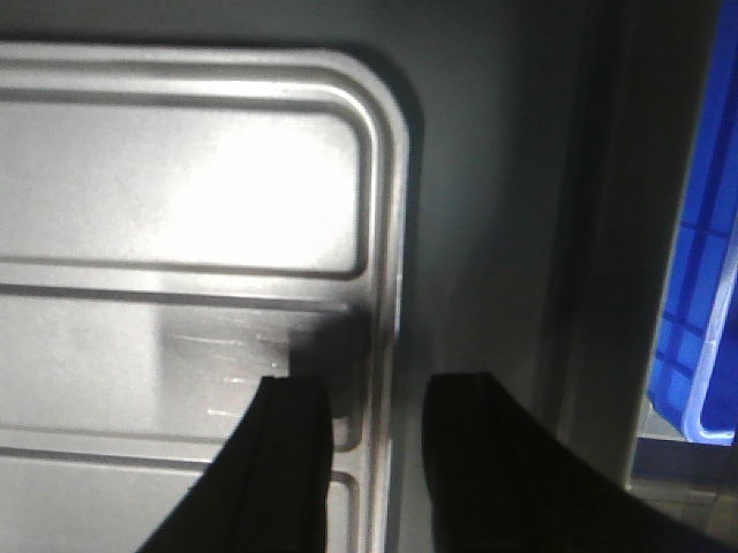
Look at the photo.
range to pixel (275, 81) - 11.9 cm
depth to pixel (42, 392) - 14.4 cm
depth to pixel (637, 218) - 11.6 cm
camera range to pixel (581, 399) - 13.3 cm
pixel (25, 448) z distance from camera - 14.9 cm
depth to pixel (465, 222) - 12.9 cm
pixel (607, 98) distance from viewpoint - 11.8 cm
